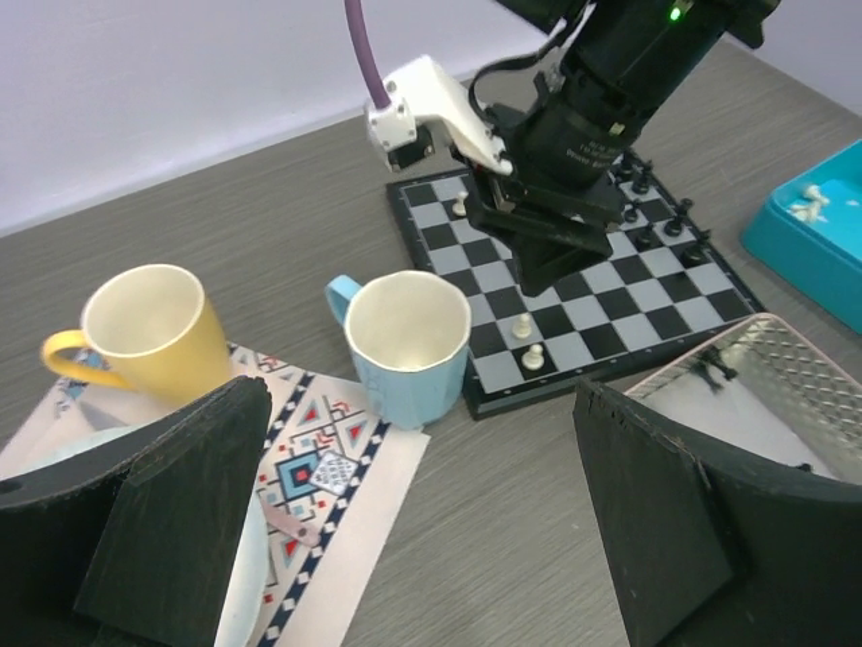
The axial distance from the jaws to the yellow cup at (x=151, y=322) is 18.5 centimetres.
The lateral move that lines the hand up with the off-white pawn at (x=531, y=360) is 8.5 centimetres to the right.
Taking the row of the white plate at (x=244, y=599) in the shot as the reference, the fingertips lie above it.
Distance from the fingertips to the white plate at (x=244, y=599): 25.5 centimetres.
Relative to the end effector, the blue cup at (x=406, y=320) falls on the left.
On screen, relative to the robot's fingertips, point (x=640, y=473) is lower.
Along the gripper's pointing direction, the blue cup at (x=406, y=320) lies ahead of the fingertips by 18.0 centimetres.
